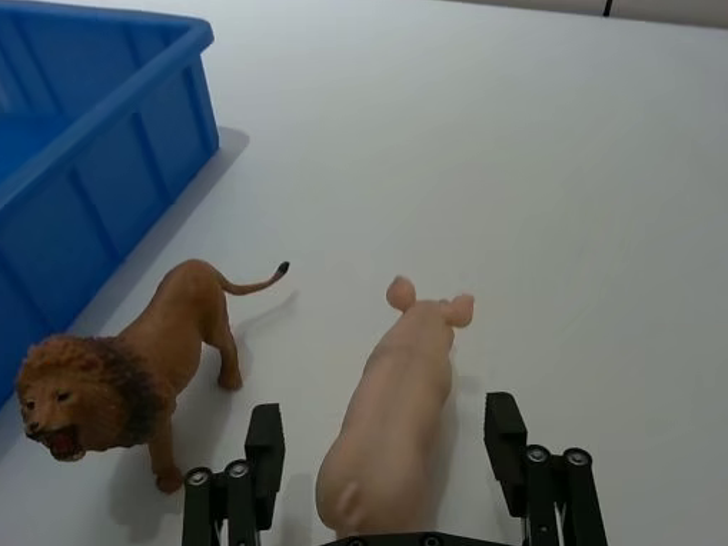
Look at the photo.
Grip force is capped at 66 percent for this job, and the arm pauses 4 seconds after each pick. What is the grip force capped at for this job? The grip force is capped at 66 percent.
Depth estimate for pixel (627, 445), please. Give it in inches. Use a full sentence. The depth at pixel (627, 445) is 7.8 inches.
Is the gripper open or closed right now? open
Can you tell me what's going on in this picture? A black two-fingered gripper is positioned around a toy pig on a white surface, with a toy lion and a blue plastic bin to the left.
